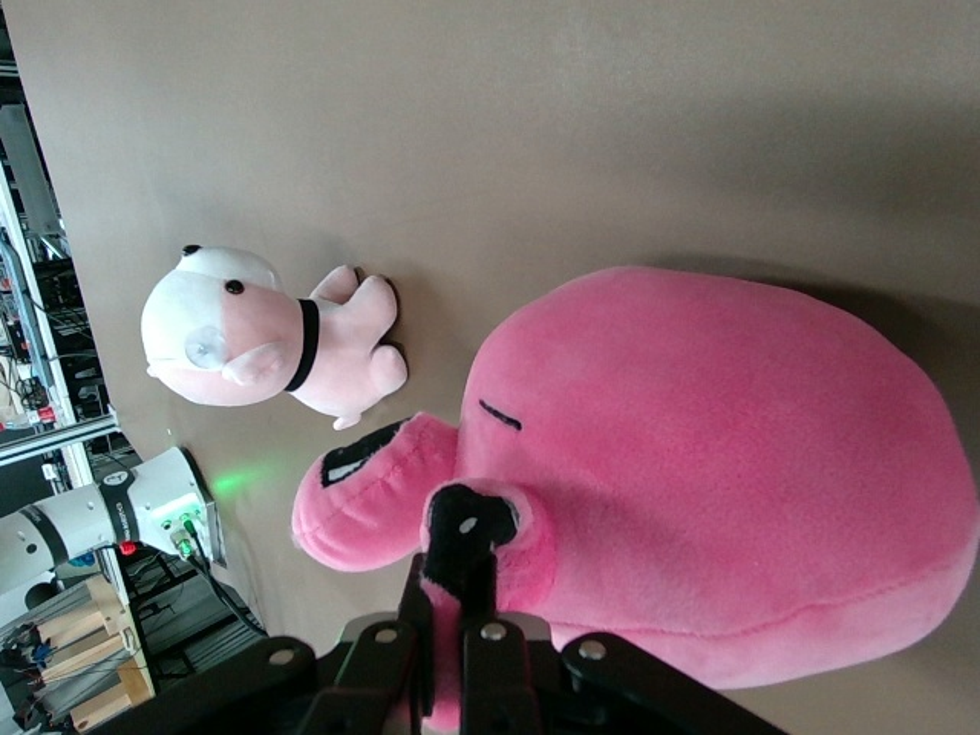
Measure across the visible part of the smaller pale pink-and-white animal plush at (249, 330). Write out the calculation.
Actual size ≈ 18.5 cm
Edge pixels: (142, 311), (404, 359)
Size in the image = √((404 − 142)² + (359 − 311)²) = 266 px
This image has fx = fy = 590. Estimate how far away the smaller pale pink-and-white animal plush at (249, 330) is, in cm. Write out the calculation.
Distance from the camera = focal length × actual size ÷ size in the image = 590 × 18.5 ÷ 266 = 41.0 cm
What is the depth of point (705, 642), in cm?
16.8
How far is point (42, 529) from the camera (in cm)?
93.3
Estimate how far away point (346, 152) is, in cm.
46.7
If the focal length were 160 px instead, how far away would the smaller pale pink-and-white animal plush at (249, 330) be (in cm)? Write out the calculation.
Distance from the camera = focal length × actual size ÷ size in the image = 160 × 18.5 ÷ 266 = 11.1 cm
